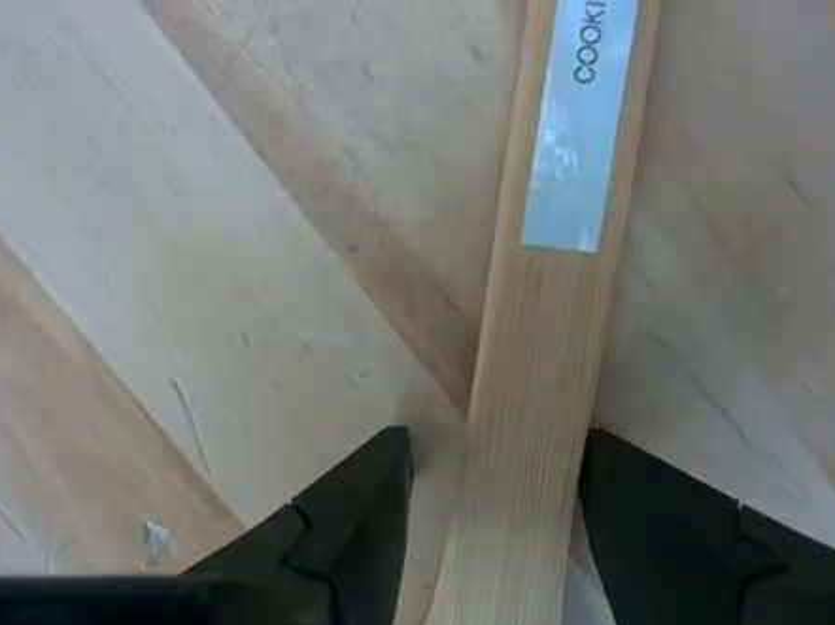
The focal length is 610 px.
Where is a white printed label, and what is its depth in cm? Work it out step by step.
Location: (596, 72)
Opposite edges: (540, 116), (617, 128)
Size in pixels = sqrt((617 - 540)^2 + (128 - 116)^2) = 78 px
Physical size: about 1.2 cm
Depth = focal length * physical size / size in pixels = 610 * 1.2 / 78 = 9.4 cm
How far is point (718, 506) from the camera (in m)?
0.074
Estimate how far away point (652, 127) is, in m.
0.097
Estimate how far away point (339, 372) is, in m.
0.110
